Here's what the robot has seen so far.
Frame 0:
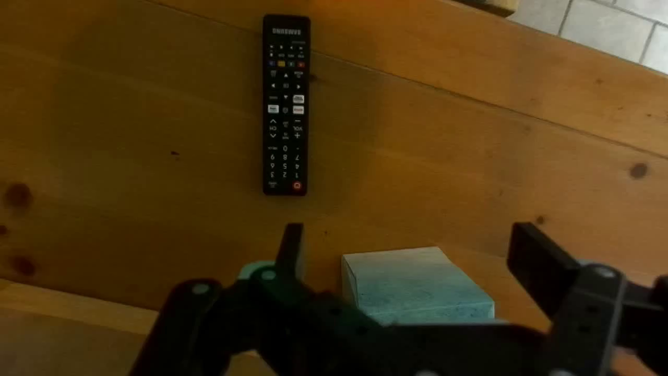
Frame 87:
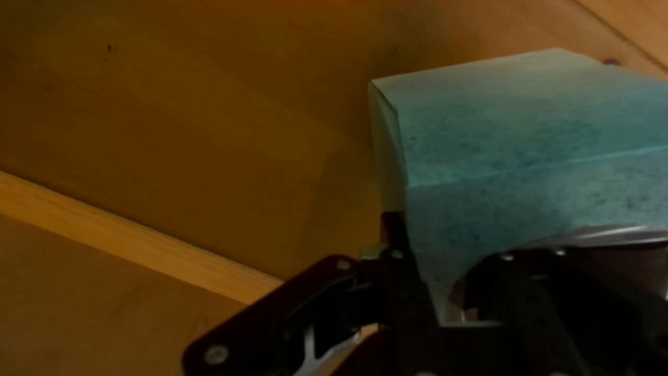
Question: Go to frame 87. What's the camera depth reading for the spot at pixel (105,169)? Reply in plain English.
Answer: I'd say 0.309 m.

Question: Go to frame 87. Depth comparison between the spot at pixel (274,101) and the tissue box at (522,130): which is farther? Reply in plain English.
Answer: Probably the spot at pixel (274,101).

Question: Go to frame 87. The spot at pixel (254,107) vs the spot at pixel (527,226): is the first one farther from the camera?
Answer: Yes

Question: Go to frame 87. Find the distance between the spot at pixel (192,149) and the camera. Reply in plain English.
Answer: Roughly 0.304 m.

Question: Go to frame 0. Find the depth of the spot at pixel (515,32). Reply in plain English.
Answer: Estimated at 0.396 m.

